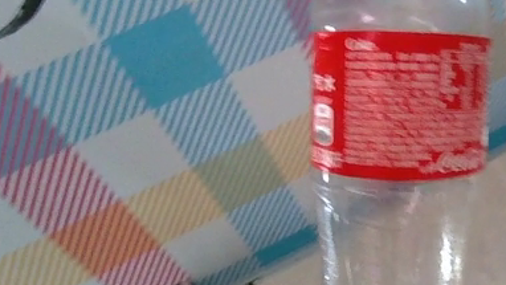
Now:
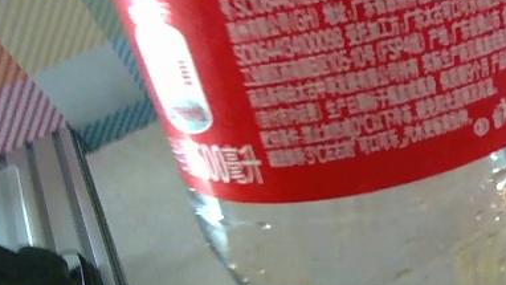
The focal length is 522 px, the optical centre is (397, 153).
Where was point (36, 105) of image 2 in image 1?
[164, 266]
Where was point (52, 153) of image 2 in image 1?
out of view
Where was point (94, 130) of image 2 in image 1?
[209, 281]
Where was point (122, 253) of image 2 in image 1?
out of view
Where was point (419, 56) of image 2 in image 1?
moved
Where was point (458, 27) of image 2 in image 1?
moved
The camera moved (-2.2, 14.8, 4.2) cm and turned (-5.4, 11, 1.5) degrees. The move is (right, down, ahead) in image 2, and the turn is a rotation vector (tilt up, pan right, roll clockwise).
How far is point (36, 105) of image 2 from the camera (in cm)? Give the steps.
Match in image 1: (164, 266)
Lens distortion: too large to triangulate
Estimated depth ~ 57.5 cm
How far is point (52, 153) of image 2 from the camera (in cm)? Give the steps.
Match in image 1: out of view, so can't triangulate
Estimated depth ~ 57.9 cm
